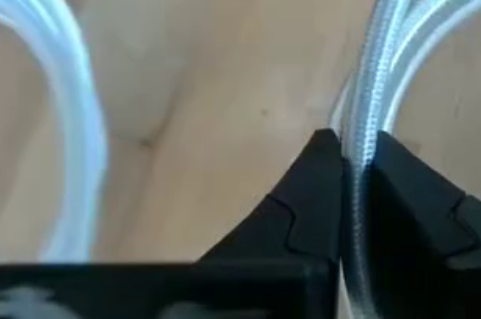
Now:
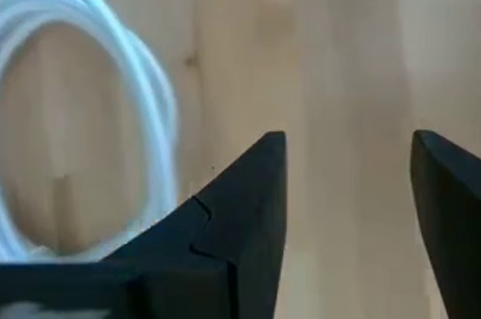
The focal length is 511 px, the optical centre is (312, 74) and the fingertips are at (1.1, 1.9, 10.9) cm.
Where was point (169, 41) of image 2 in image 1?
[132, 113]
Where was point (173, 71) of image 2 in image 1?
[119, 144]
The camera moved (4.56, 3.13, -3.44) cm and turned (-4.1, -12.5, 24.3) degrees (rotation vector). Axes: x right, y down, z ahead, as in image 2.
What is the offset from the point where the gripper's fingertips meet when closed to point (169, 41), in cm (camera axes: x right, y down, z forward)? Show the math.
Match in image 1: (132, 113)
Lens distortion: small
Without the rotation = (132, 113) rotated by (4.1, 12.5, -24.3) degrees = (270, 121)
Disparity in x = 270 - 169 = 101 px
Pixels from centre = 270 - 312 = -42 px
Depth = (focal length * move right - pixels from centre * move ahead) / disparity = (511 * 4.56 - (-42) * (-3.44)) / 101 = (2330.16 - 144.48) / 101 = 2185.68 / 101 = 21.6 cm
Right of the camera = (x - centre x) * depth / focal length = (169 - 312) * 21.6 / 511 = -6.0 cm
Down from the camera = (y - centre y) * depth / focal length = (41 - 74) * 21.6 / 511 = -1.4 cm
From the fingertips = (right, down, depth) - fingertips = (-6.0, -1.4, 21.6) - (1.1, 1.9, 10.9) = (-7.1, -3.3, 10.7) cm
Between the fingers? no
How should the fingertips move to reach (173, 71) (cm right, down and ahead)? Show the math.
Match in image 1: (119, 144)
Lens distortion: small
Without the rotation = (119, 144) rotated by (4.1, 12.5, -24.3) degrees = (272, 152)
Disparity in x = 272 - 173 = 99 px
Pixels from centre = 272 - 312 = -40 px
Depth = (focal length * move right - pixels from centre * move ahead) / disparity = (511 * 4.56 - (-40) * (-3.44)) / 99 = (2330.16 - 137.6) / 99 = 2192.56 / 99 = 22.1 cm
Right of the camera = (x - centre x) * depth / focal length = (173 - 312) * 22.1 / 511 = -6.0 cm
Down from the camera = (y - centre y) * depth / focal length = (71 - 74) * 22.1 / 511 = -0.1 cm
From the fingertips = (right, down, depth) - fingertips = (-6.0, -0.1, 22.1) - (1.1, 1.9, 10.9) = (-7.1, -2.0, 11.2) cm
Between the fingers? no
